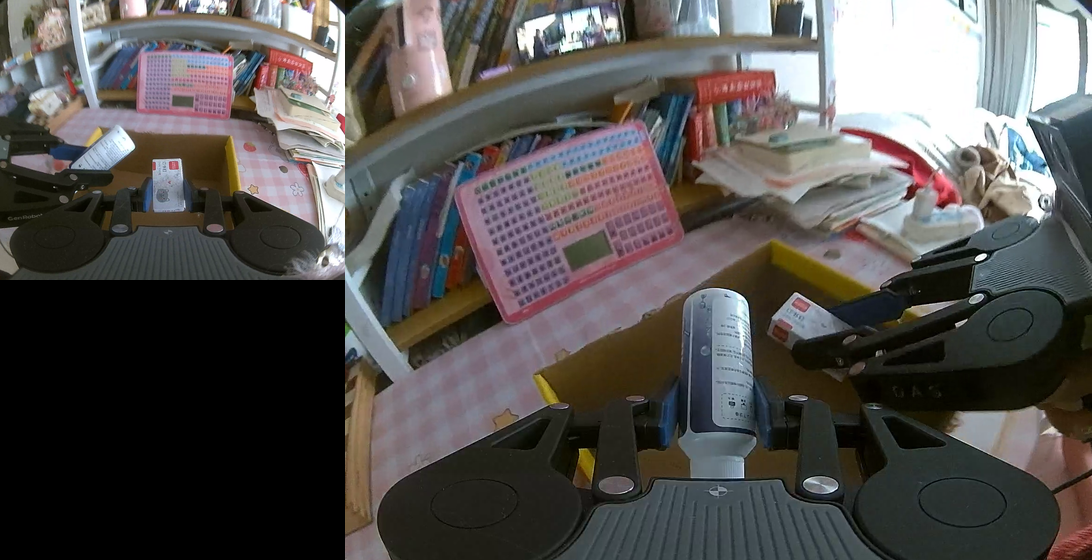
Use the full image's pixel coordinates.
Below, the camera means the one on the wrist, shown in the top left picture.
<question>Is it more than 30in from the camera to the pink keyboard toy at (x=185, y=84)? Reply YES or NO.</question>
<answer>NO</answer>
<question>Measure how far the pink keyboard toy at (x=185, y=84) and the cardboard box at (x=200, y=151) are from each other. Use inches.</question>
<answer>approximately 11.7in</answer>
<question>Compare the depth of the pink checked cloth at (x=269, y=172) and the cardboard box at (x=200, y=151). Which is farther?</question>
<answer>the pink checked cloth</answer>
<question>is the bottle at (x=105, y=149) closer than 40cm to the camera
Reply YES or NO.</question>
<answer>YES</answer>
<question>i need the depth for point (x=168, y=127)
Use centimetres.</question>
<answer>approximately 48.2cm</answer>
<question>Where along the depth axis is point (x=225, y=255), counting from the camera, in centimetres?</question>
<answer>approximately 4.0cm</answer>
